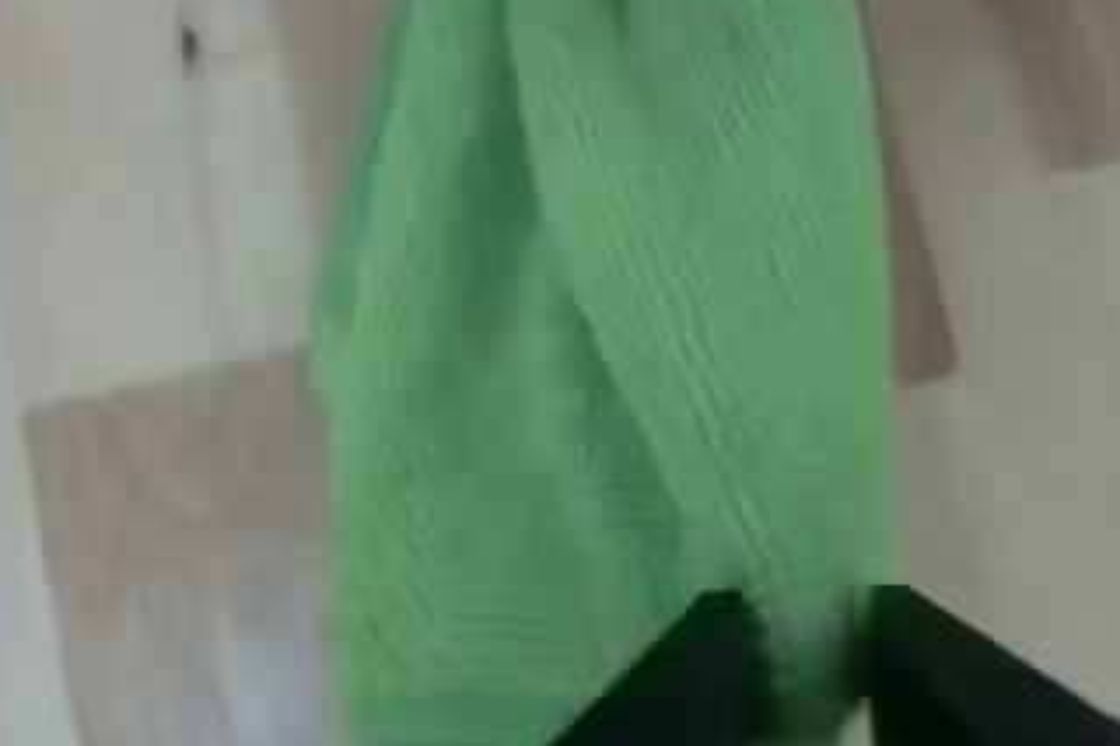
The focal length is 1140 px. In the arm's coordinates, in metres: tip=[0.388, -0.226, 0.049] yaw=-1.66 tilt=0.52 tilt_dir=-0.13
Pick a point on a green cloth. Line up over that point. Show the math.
Green cloth: pixel (603, 295)
Spot straight below the gripper: (800, 639)
Offset right in the image ~ -0.019 m
Offset up in the image ~ 0.036 m
Image right, in the arm's axes = (cos(yaw), sin(yaw)) = (cos(-1.66), sin(-1.66)) = (-0.089, -0.996)
Image up, in the arm's axes = (-sin(yaw), cos(yaw)) = (0.996, -0.089)
Move = offset right * image right + offset up * image up = -0.019 * (-0.089, -0.996) + 0.036 * (0.996, -0.089) = (0.038, 0.016) m
New position = tip + move = (0.388, -0.226) + (0.038, 0.016) = (0.426, -0.210) m
Length of the move = sqrt(0.038**2 + 0.016**2) = 0.041 m
Lined up before moving (within 0.02 m)? 0.041 >= 0.02, so no
